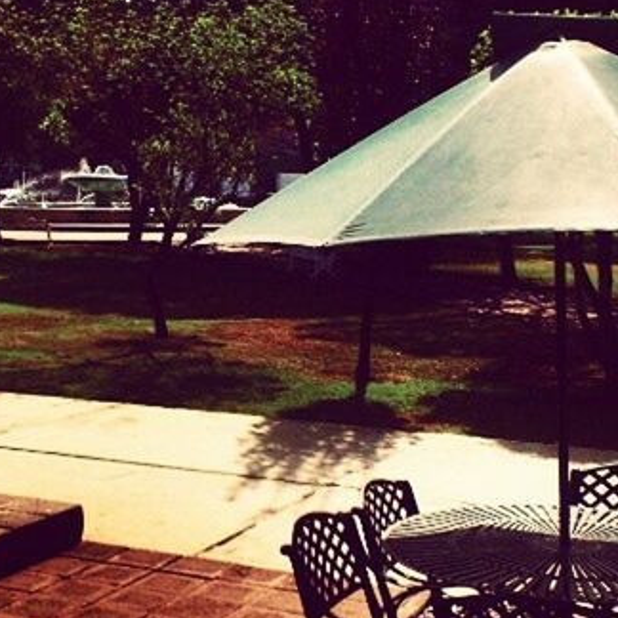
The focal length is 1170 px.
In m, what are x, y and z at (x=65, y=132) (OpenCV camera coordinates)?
(-4.60, -3.35, 22.69)

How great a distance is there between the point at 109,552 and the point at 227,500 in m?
1.29

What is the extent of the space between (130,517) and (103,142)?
14.3 metres

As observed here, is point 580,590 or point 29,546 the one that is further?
point 29,546

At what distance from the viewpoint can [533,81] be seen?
440cm

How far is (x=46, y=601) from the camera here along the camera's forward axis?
259 inches

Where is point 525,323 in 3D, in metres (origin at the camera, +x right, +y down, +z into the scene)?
(3.64, 0.24, 19.57)

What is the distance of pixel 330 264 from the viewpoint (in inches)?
1029

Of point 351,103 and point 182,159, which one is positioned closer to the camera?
point 182,159

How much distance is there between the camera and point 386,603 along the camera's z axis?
4.82m

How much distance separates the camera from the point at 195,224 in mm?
18363

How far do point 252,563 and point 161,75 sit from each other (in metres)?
12.0

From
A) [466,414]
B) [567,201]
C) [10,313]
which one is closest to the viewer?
[567,201]

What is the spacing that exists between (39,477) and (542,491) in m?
3.81

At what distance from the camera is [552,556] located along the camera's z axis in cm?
465

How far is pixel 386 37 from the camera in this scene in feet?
75.1

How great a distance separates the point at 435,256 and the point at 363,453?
21792 millimetres

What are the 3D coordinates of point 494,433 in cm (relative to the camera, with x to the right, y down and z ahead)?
(178, 120, 1118)

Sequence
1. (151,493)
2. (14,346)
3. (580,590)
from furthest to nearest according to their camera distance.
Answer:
1. (14,346)
2. (151,493)
3. (580,590)

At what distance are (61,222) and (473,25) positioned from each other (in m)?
21.6

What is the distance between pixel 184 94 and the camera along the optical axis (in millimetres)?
17519

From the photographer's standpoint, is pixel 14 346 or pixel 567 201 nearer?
pixel 567 201

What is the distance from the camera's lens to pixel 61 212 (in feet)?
140
